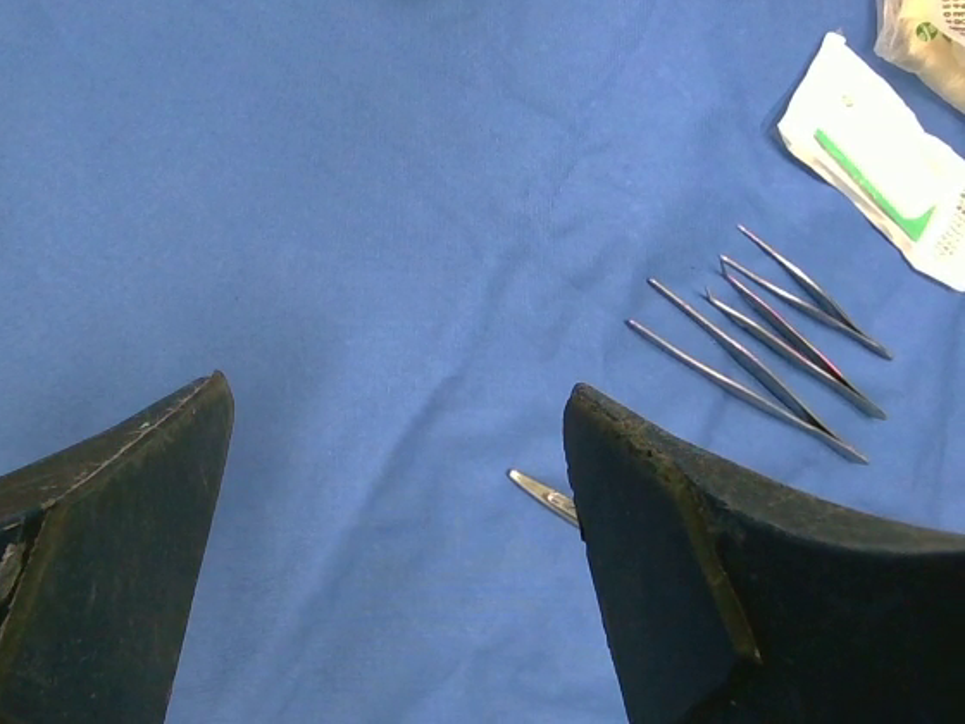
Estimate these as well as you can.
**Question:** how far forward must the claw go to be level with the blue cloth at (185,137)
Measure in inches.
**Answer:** around 4.3 inches

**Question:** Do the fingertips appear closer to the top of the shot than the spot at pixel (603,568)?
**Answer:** yep

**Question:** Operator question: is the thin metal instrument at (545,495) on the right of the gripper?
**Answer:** yep

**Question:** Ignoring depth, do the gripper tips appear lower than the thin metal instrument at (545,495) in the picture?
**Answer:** nope

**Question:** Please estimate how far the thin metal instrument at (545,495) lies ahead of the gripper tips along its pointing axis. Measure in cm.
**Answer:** around 3.4 centimeters

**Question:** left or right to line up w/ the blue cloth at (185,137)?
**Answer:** left

